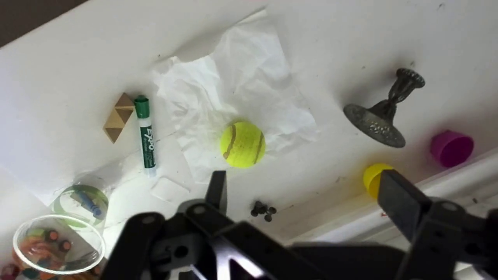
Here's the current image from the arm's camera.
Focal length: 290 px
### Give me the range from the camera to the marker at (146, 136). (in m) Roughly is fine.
0.38 m

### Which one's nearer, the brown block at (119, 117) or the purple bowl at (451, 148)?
The brown block

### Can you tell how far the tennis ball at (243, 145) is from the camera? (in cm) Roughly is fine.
36 cm

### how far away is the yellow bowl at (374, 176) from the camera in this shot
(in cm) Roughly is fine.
46 cm

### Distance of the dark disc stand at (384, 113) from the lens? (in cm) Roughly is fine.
39 cm

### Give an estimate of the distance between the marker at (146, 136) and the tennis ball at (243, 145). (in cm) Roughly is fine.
13 cm

